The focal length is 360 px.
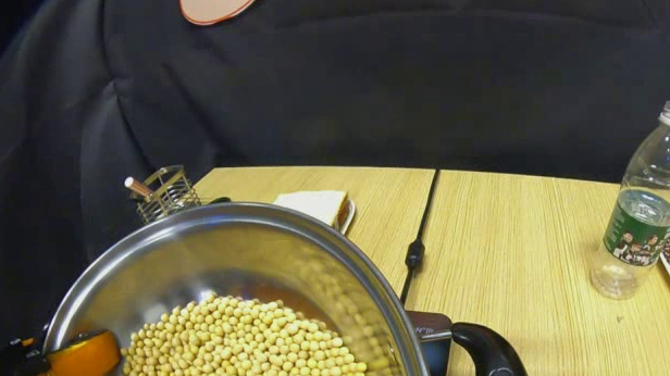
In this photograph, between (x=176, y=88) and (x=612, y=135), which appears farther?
(x=176, y=88)

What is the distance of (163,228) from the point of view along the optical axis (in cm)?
22.9

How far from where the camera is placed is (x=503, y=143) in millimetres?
564

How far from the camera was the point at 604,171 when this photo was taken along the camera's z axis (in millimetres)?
502

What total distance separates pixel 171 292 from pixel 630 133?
67.0cm

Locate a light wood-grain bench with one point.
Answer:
[631,363]

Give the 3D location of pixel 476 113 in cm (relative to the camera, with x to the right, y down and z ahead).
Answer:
(22.4, -15.0, 55.8)

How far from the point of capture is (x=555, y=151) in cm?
52.9

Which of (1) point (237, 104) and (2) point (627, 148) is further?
(1) point (237, 104)

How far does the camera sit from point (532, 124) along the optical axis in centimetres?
52.4

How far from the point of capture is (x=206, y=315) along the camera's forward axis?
0.764ft

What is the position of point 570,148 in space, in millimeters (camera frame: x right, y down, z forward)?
(384, -97, 513)

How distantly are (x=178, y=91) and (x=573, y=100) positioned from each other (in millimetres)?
763

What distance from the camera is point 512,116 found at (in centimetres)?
53.2

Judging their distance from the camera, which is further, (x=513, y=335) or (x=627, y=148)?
(x=627, y=148)

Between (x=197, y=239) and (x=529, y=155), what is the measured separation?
1.777 feet

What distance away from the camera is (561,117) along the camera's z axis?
49.5 cm

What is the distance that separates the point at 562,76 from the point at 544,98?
53 mm
